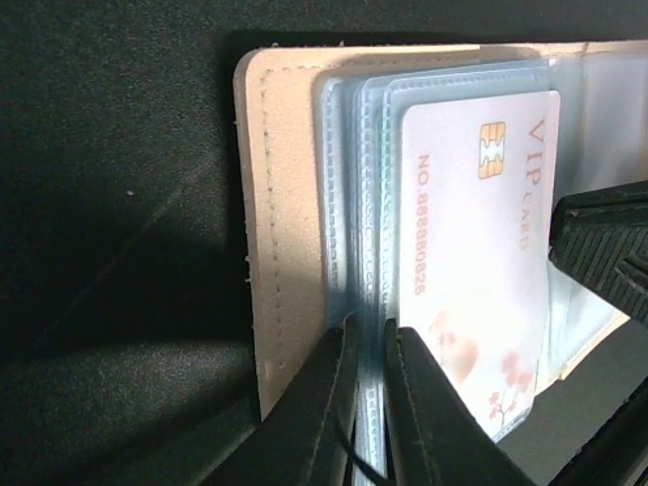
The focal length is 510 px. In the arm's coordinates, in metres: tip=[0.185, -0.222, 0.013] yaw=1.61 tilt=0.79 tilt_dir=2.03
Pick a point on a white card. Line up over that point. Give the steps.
White card: pixel (477, 158)
Where the gripper would land: (370, 353)
Offset right in the picture ≈ 0.023 m
Offset up in the picture ≈ 0.035 m
Picture right, in the arm's axes = (cos(yaw), sin(yaw)) = (cos(1.61), sin(1.61)) = (-0.039, 0.999)
Picture up, in the arm's axes = (-sin(yaw), cos(yaw)) = (-0.999, -0.039)
Move = offset right × picture right + offset up × picture up = 0.023 × (-0.039, 0.999) + 0.035 × (-0.999, -0.039) = (-0.036, 0.022) m
Target = tip + move = (0.185, -0.222) + (-0.036, 0.022) = (0.149, -0.200) m
Length of the move = √((-0.036)² + 0.022²) = 0.042 m
Lined up already (within 0.02 m)? 0.042 ≥ 0.02, so no
